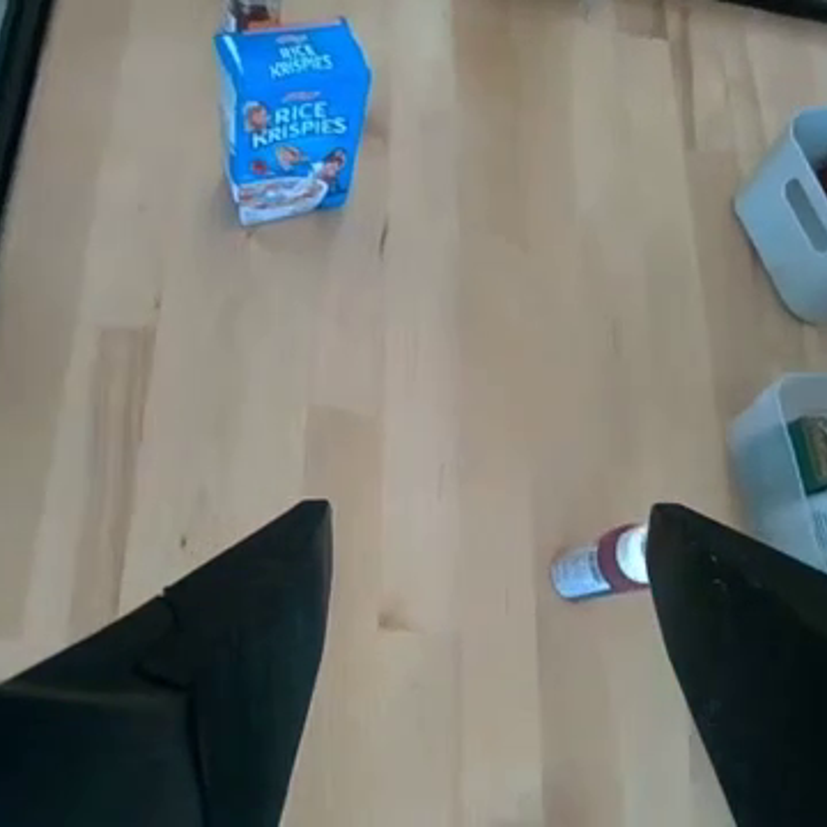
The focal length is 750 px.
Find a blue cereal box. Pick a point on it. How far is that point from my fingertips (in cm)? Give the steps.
Where the fingertips would meet: pixel (500, 535), depth ~ 10.9 cm
Blue cereal box: pixel (297, 72), depth ~ 38.2 cm
Forward = object depth - fingertip depth = 38.2 - 10.9 = 27.3 cm
Right of the fingertips ~ -7.8 cm
Down from the fingertips ~ -19.1 cm
Distance = sqrt(forward**2 + right**2 + down**2) = sqrt(27.3**2 + (-7.8)**2 + (-19.1)**2) = 34.2 cm
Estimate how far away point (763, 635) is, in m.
0.076
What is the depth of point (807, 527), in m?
0.437
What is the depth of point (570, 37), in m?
0.606
